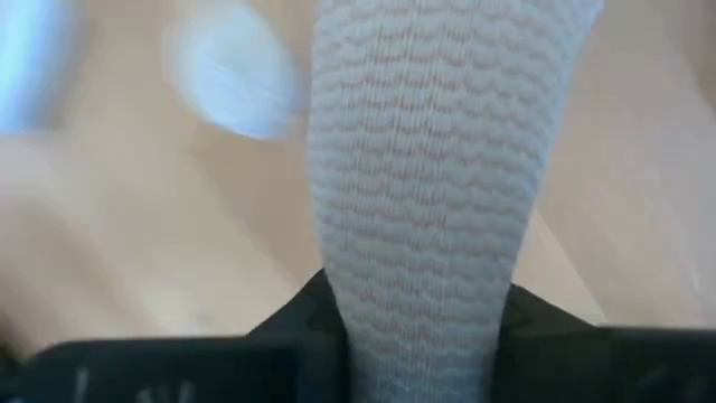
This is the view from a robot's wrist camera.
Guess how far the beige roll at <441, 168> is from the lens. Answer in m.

It's about 0.058 m away.

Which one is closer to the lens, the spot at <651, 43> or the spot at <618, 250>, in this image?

Pretty sure it's the spot at <651, 43>.

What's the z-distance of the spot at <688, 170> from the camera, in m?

Depth: 0.185 m.

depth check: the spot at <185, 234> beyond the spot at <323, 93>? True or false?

true

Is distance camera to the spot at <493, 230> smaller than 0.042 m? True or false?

false

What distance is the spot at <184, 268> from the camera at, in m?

0.223 m.

